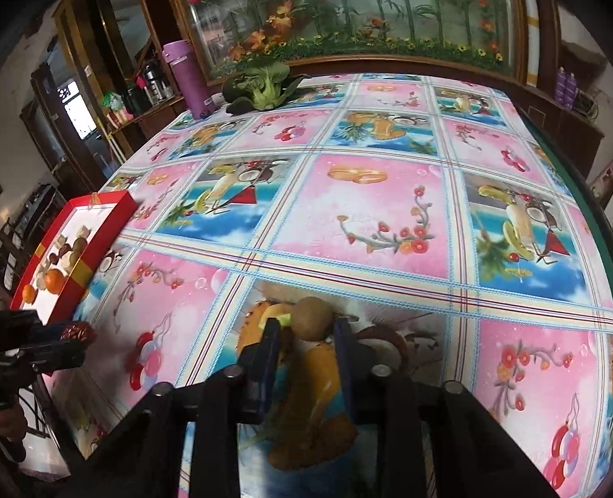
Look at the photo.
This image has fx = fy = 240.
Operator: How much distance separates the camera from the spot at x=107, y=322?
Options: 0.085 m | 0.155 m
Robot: 0.155 m
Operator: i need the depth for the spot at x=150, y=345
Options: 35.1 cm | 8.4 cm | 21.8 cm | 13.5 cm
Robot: 13.5 cm
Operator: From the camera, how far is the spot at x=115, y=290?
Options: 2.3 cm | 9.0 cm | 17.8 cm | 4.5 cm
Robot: 17.8 cm
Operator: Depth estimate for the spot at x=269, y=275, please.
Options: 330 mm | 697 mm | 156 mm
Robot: 156 mm
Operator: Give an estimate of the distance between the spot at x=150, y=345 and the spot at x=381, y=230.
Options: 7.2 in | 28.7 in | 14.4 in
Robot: 7.2 in
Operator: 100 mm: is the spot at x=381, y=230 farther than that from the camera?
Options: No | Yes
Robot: Yes
